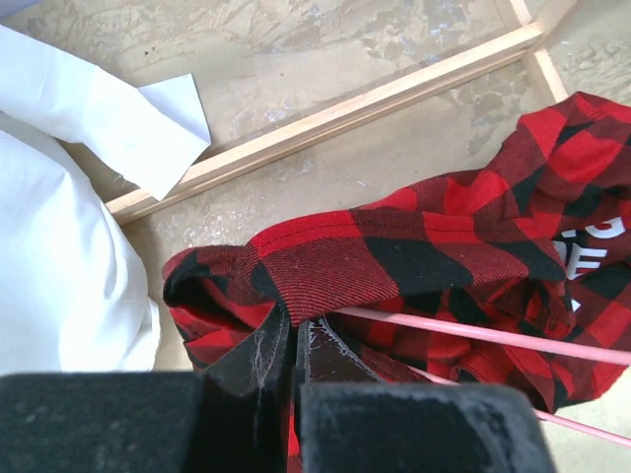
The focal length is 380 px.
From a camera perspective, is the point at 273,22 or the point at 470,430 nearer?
the point at 470,430

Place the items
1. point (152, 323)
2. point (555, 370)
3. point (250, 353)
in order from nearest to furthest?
point (250, 353) → point (555, 370) → point (152, 323)

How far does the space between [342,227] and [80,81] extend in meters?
0.353

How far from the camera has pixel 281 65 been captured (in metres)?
0.389

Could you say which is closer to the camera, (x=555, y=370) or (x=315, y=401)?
(x=315, y=401)

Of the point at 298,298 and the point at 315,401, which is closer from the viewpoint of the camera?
the point at 315,401

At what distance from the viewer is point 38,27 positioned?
0.420 meters

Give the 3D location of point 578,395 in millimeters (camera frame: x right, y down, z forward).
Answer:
(225, 136, 330)

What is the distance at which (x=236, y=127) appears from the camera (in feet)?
1.283

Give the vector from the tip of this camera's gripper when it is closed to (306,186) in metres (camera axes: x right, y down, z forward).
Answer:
(-0.006, -0.077, 0.233)

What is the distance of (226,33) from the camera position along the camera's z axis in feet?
1.302

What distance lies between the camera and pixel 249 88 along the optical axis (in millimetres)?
391

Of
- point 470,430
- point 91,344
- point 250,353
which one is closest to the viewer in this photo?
point 470,430

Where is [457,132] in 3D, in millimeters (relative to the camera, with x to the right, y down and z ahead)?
(132, -103, 368)

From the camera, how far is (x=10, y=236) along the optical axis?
12.51 inches

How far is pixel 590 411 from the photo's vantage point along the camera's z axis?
34.4 centimetres

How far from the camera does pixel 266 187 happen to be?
385 mm

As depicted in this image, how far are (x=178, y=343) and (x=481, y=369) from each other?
0.936ft

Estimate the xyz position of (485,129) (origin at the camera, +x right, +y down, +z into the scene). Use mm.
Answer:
(158, -106, 365)

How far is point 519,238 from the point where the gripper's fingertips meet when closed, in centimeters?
10.9

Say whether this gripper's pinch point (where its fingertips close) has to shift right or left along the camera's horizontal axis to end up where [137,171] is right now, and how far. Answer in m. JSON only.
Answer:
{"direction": "left", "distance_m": 0.162}

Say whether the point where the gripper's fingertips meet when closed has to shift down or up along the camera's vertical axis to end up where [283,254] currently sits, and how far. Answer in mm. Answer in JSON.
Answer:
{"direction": "up", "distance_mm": 20}

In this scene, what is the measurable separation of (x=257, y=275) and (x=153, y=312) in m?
0.293

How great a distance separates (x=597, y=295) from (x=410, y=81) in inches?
9.26

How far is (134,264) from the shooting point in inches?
14.02

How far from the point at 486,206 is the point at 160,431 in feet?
0.695

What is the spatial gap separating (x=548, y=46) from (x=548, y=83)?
0.052 meters
